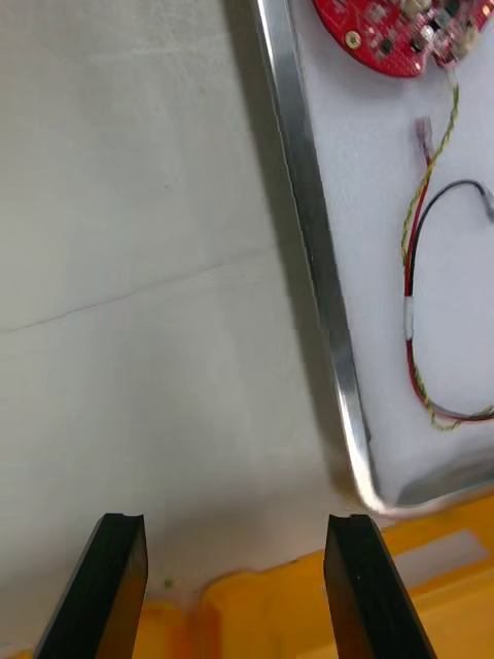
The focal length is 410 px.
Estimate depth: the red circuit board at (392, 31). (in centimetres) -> Approximately 16.3 cm.
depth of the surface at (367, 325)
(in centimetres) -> Approximately 22.6 cm.
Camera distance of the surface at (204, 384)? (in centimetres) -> Approximately 21.4 cm.
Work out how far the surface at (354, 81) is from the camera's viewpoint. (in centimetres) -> Approximately 18.2 cm.
